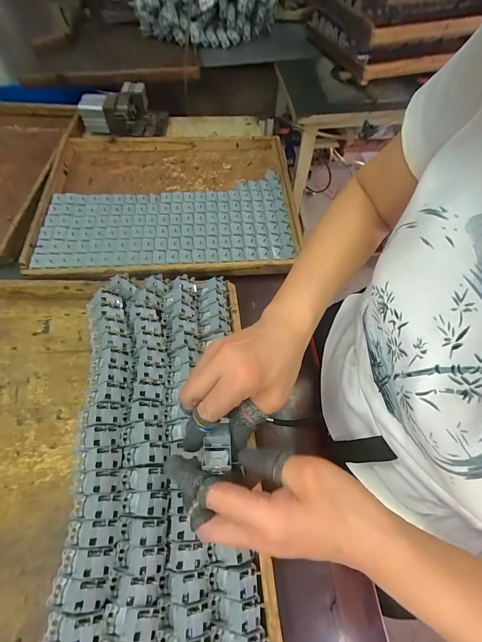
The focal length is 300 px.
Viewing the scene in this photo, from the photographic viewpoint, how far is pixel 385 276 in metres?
0.24

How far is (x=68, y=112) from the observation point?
706mm

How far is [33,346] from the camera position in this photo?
42.4 cm

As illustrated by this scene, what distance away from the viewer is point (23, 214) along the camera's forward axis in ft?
1.79

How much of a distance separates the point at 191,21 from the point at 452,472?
3.950ft

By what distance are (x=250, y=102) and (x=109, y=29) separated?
527mm

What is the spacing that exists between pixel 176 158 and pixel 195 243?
0.30 meters

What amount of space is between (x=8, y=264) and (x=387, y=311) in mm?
618

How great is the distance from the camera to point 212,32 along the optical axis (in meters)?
0.92

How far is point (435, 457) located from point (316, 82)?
100.0 cm

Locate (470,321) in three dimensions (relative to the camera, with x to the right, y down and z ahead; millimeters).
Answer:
(142, 0, 186)

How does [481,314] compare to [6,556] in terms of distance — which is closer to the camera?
[481,314]

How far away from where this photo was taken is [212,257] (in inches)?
21.40

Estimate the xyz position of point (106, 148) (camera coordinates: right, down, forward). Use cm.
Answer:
(-30.4, -39.0, 67.7)

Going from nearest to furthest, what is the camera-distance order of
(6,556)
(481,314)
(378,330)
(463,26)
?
(481,314), (378,330), (6,556), (463,26)

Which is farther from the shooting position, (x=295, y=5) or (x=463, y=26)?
(x=295, y=5)

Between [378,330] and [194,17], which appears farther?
[194,17]

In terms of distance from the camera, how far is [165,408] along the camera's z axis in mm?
393

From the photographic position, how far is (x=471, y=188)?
18.6cm

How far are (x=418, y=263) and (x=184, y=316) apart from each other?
1.004 ft

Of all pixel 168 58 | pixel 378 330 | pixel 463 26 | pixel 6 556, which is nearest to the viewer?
pixel 378 330

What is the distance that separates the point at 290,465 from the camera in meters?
0.22

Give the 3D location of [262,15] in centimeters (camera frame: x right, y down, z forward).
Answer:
(6.8, -95.8, 93.9)
